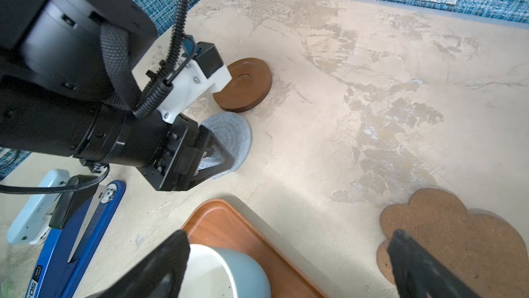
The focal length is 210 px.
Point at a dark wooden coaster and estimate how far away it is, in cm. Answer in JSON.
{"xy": [244, 92], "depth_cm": 35.4}
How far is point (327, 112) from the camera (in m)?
0.306
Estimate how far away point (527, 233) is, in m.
0.193
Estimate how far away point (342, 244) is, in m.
0.224
